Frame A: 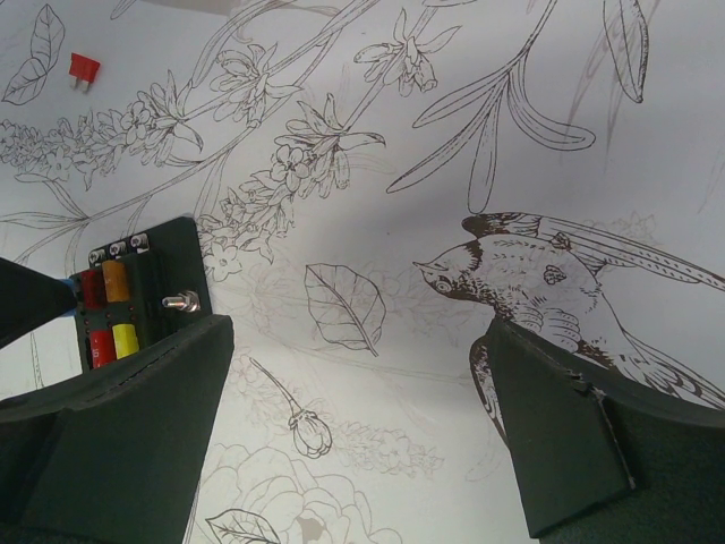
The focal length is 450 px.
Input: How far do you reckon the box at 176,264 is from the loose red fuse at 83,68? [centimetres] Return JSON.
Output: {"answer_cm": 13}
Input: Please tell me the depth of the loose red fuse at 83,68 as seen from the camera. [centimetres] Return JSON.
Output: {"answer_cm": 25}
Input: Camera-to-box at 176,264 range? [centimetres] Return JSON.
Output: {"answer_cm": 22}
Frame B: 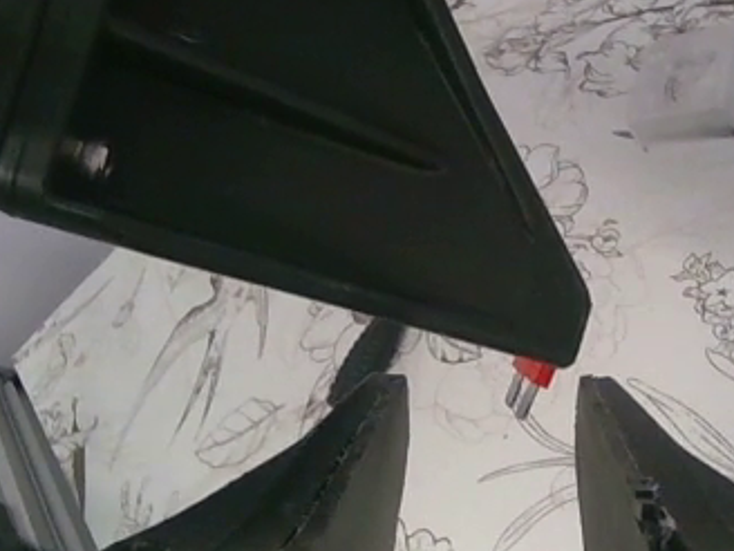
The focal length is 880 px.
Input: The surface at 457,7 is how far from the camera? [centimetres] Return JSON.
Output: {"answer_cm": 62}
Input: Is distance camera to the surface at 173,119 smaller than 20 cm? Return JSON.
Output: {"answer": true}
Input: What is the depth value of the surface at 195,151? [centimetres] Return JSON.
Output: {"answer_cm": 12}
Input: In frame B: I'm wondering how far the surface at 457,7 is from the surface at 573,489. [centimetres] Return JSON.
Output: {"answer_cm": 41}
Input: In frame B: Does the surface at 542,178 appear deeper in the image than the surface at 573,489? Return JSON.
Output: {"answer": true}
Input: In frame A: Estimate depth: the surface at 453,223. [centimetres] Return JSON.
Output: {"answer_cm": 18}
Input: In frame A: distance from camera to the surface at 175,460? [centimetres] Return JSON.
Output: {"answer_cm": 11}
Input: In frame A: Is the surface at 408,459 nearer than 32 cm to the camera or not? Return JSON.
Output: {"answer": true}
